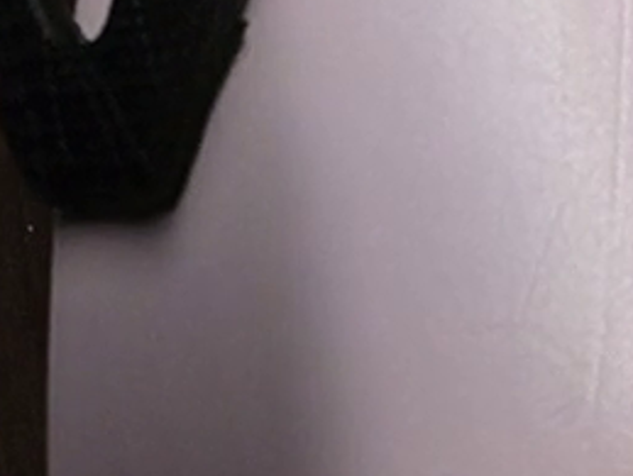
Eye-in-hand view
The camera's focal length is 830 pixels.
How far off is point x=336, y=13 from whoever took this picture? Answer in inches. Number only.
2.8
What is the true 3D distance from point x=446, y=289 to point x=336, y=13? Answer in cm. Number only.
2.6
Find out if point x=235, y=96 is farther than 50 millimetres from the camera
Yes.
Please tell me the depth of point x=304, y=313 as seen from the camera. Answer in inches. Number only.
2.8
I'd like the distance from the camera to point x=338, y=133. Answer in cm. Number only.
7.0
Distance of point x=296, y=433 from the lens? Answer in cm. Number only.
6.9
